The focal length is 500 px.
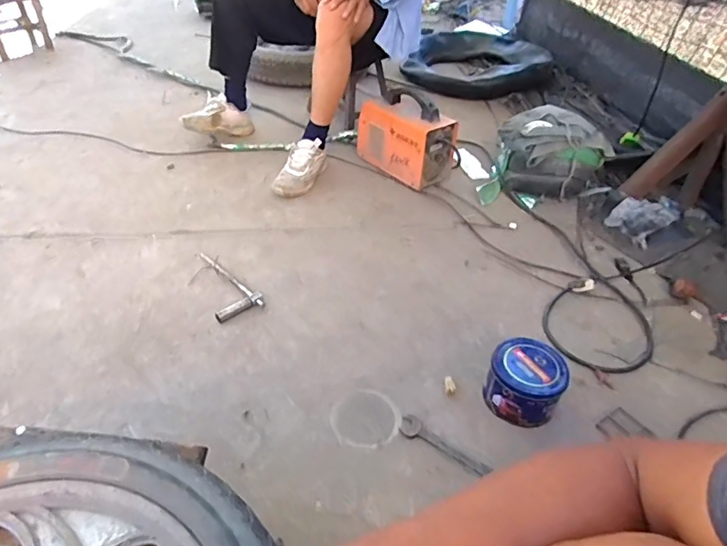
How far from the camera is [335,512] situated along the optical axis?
2.375 ft

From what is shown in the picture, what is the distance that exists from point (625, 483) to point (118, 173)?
4.573ft

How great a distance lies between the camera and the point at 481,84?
5.853 ft

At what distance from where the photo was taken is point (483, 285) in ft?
3.732

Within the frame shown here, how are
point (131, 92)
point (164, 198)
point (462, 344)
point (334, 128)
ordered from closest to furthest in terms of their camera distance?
point (462, 344) → point (164, 198) → point (334, 128) → point (131, 92)

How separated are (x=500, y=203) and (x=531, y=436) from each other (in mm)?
658

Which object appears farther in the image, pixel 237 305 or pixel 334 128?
pixel 334 128

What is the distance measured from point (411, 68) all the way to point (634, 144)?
2.742 feet

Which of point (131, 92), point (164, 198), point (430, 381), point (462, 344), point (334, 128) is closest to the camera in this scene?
point (430, 381)

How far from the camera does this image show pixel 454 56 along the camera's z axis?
1.918 metres

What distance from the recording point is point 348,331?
1000 millimetres

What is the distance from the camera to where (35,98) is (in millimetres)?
1600

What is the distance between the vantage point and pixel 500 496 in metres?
0.323

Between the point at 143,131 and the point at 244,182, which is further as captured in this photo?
the point at 143,131

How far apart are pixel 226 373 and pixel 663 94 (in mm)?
1324

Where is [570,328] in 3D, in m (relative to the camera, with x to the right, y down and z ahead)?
(0.400, 0.108, 1.012)

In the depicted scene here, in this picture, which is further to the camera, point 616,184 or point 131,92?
point 131,92

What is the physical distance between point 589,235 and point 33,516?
47.79 inches

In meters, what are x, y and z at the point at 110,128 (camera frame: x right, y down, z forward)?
(-0.819, -0.467, 1.557)

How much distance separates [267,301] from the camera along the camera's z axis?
41.32 inches

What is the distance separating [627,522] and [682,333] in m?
0.802

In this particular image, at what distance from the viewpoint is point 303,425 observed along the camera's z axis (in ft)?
2.728

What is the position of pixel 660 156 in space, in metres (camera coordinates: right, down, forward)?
(0.697, -0.276, 1.236)
